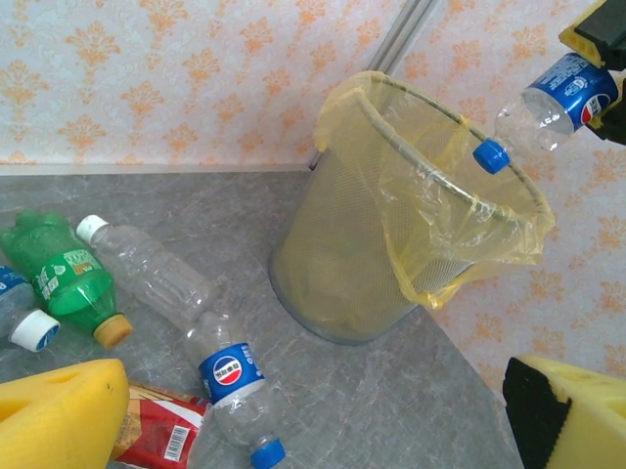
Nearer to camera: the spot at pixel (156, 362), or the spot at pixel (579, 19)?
The spot at pixel (579, 19).
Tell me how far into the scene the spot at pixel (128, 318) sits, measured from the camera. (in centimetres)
Roughly 41.3 cm.
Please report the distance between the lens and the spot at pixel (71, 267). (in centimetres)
Roughly 35.6 cm.
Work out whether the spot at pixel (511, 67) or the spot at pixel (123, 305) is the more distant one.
The spot at pixel (511, 67).
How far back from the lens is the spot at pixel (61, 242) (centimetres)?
Roughly 37.3 cm.
